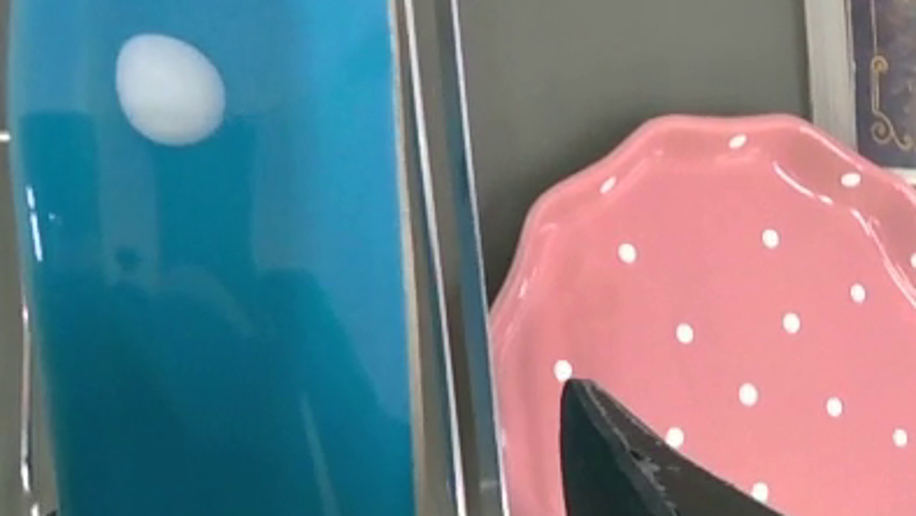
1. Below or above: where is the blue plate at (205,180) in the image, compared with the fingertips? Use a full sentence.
The blue plate at (205,180) appears above the fingertips in the image.
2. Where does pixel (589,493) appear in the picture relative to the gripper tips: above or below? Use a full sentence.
Pixel (589,493) appears below the gripper tips in the picture.
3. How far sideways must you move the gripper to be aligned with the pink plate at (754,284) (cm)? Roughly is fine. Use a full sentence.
The left/right gap between the gripper fingers and the pink plate at (754,284) measures 11 cm to the right.
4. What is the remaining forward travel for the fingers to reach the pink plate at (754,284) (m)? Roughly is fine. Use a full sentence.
The gripper's remaining advance to be level with the pink plate at (754,284) is 0.12 m.
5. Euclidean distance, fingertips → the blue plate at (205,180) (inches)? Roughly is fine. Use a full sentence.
Measured at the fingertips, my distance to the blue plate at (205,180) is 4 in.
